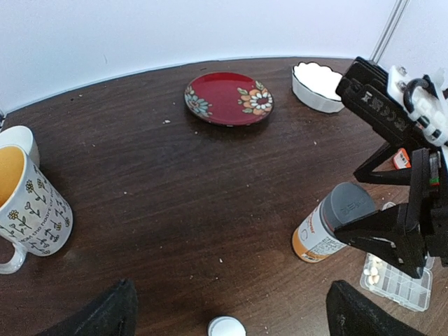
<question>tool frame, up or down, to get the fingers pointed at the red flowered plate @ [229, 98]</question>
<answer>up</answer>
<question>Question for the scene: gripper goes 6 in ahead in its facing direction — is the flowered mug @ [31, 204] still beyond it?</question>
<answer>Nope.</answer>
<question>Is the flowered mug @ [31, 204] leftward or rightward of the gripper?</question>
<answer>left</answer>
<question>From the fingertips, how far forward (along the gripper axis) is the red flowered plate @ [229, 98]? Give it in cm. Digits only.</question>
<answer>37.1</answer>
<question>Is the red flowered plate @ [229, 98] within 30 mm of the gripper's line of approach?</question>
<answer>Nope.</answer>
